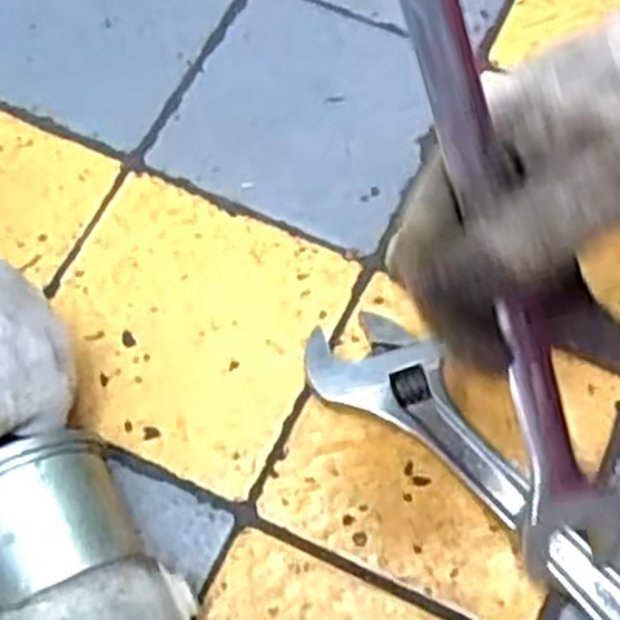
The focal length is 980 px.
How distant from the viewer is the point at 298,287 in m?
0.539

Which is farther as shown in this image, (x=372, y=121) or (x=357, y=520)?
(x=372, y=121)

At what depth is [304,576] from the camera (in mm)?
478

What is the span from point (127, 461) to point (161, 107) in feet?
0.718

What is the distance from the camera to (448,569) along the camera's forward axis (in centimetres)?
47.7

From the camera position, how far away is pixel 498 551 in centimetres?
47.9

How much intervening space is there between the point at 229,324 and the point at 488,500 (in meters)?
0.165

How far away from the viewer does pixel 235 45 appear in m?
0.613

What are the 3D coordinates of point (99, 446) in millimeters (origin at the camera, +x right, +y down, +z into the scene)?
(-96, 63, 451)

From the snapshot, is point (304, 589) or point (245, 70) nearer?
point (304, 589)

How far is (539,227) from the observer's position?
294 mm

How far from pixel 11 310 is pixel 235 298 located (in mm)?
133

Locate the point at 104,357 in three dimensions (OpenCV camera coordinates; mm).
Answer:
(-109, 25, 526)

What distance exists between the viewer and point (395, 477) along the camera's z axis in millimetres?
498

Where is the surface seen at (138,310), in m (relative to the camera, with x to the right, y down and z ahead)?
(-0.093, 0.001, 0.537)

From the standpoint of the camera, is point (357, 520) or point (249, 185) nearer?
point (357, 520)

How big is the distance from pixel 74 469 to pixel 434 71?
24.5 cm

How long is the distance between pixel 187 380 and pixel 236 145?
14.6cm

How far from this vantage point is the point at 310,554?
48.2 centimetres

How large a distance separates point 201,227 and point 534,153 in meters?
0.283

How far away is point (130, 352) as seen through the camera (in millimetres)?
527
